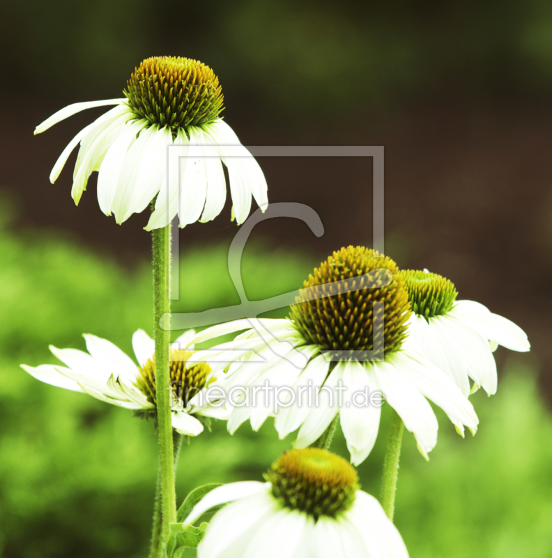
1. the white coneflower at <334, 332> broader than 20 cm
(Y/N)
N
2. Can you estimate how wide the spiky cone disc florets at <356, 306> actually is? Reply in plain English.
It's about 3.3 cm across.
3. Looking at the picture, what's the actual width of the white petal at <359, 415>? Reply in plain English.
It's about 1.2 cm across.
